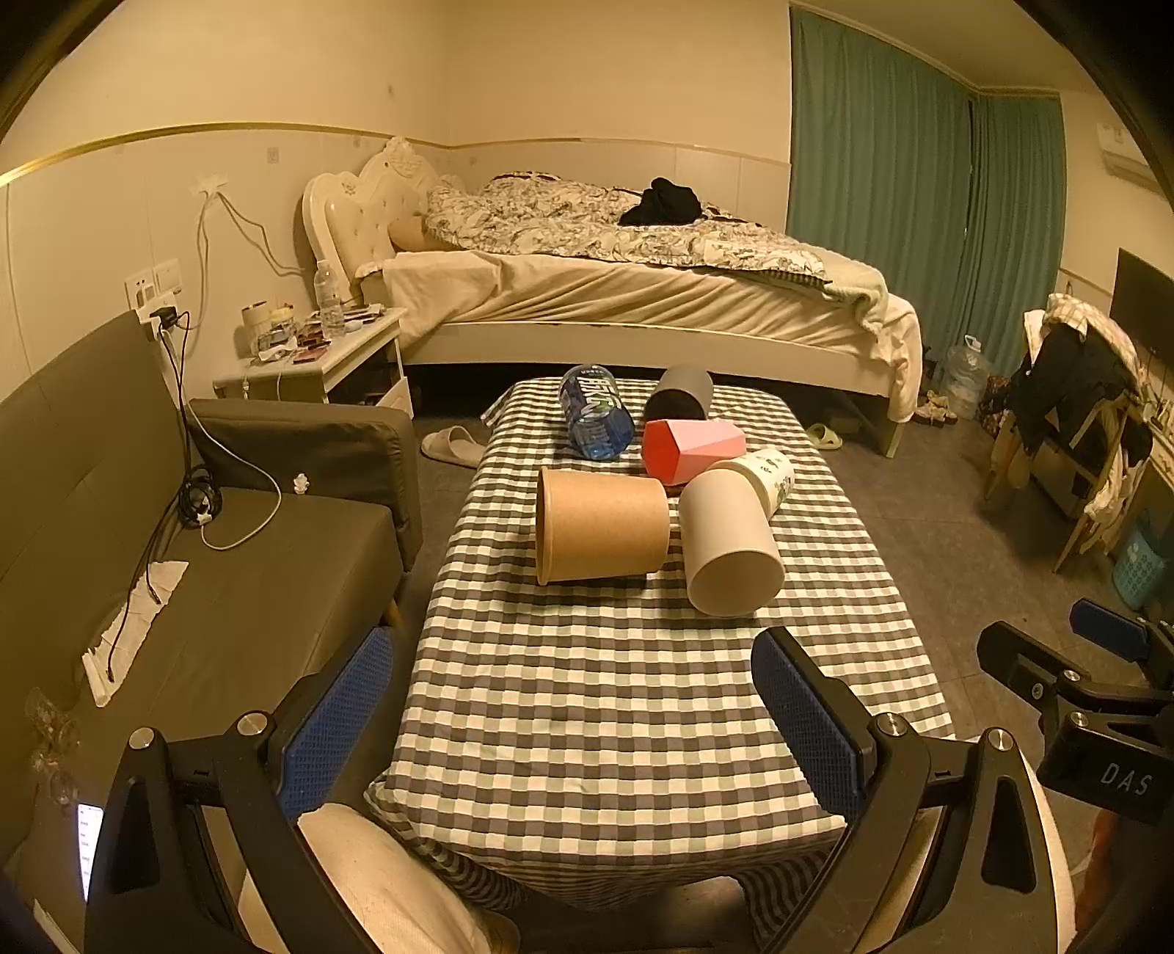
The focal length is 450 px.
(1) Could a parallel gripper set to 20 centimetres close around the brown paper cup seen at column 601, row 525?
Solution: yes
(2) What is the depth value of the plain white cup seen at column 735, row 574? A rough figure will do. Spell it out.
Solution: twenty-nine centimetres
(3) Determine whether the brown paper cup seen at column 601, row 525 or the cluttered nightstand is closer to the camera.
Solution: the brown paper cup
